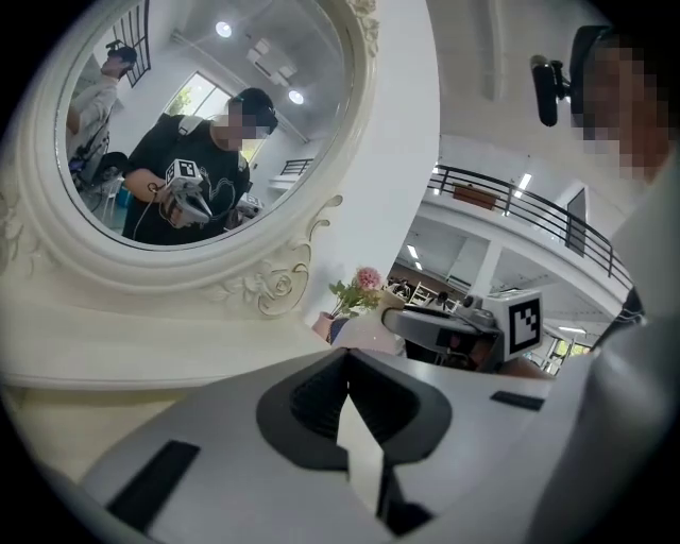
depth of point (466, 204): 89.7 inches
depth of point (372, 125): 12.7 inches
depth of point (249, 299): 10.9 inches
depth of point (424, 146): 26.0 inches
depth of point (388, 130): 14.9 inches
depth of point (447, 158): 142.7 inches
